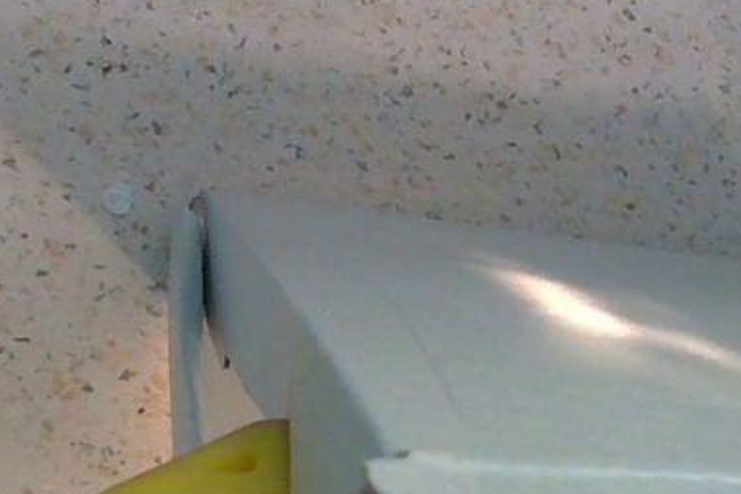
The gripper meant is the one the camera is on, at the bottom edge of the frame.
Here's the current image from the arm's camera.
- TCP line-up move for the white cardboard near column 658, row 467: 2.7 centimetres to the right, then 3.0 centimetres up
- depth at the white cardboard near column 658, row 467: 5.6 centimetres
